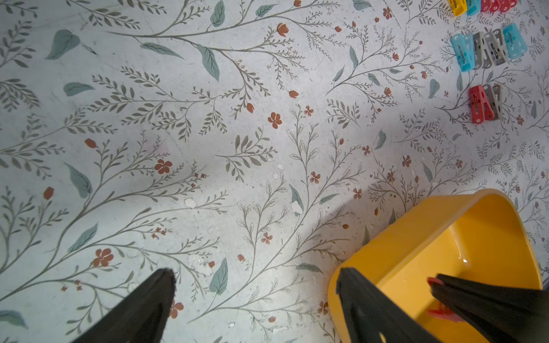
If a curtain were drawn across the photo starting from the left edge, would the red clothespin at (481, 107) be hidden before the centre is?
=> no
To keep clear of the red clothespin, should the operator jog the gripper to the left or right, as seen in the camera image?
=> left
